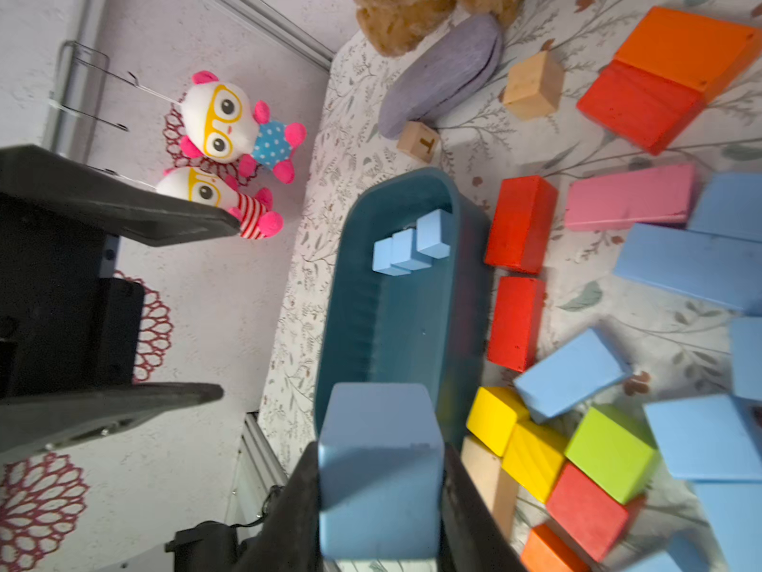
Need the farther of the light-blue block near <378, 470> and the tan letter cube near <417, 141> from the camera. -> tan letter cube
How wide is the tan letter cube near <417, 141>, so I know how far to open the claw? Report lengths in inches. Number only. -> 1.6
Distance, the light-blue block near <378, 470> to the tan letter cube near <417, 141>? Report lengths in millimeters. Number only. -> 318
